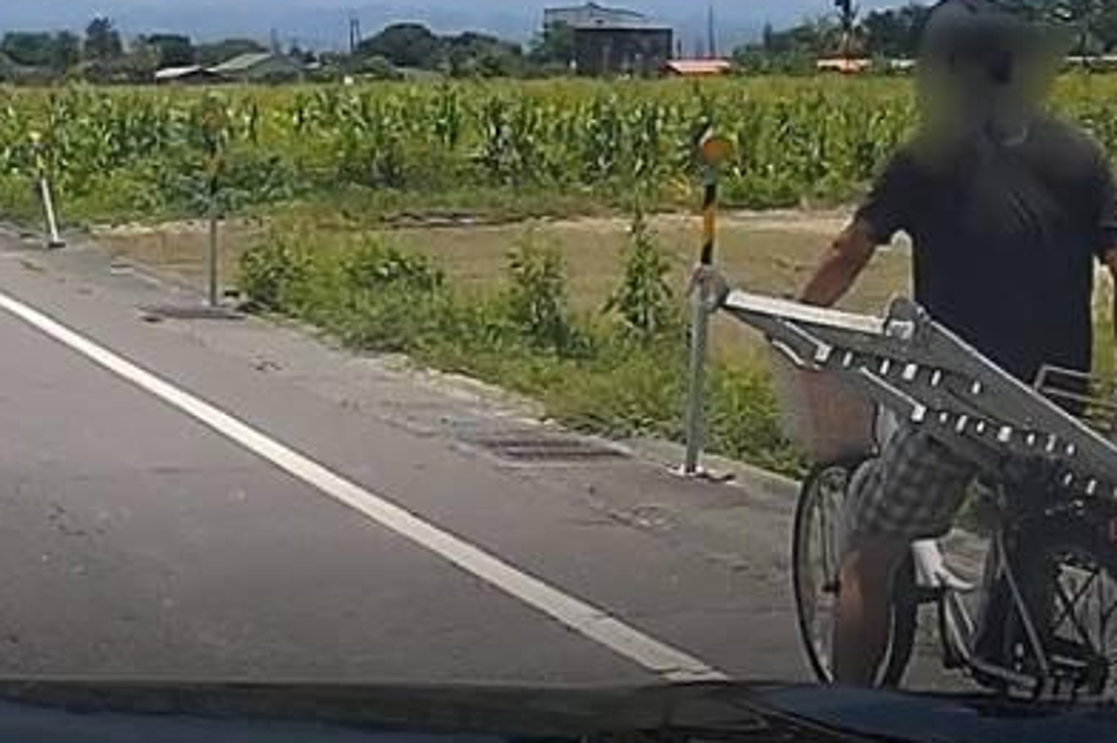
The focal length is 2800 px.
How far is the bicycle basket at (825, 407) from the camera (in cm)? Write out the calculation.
Edge pixels: (819, 368), (819, 464)
Real size ≈ 24.3 cm
Apparent size = 464 - 368 = 96 px
Depth = focal length × real size / apparent size = 2800 × 24.3 / 96 = 708.8 cm
